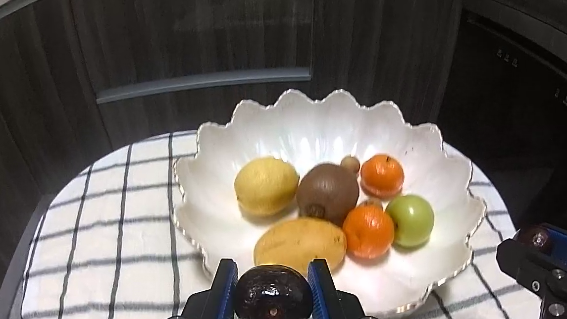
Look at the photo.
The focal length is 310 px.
Q1. If a hook dragged the green apple horizontally until it lined up with the picture's centre, would it move left or right? Format: JSON
A1. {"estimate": "left"}

Q2. If x increases rightward in the image, is the image x of the green apple minus the image x of the lemon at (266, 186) negative or positive? Format: JSON
A2. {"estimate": "positive"}

Q3. With pixel rows counted downward from the top edge, which has the larger row number, the dark plum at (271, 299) or the lemon? Format: JSON
A3. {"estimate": "the dark plum"}

Q4. Suppose a radar at the camera lens pinged once. Would the echo off the green apple arrive after the echo off the dark plum? Format: JSON
A4. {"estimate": "yes"}

Q5. A gripper starting at the camera moves straight at a fixed speed. Which of the green apple or the dark plum takes less time to reach? Format: JSON
A5. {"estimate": "the dark plum"}

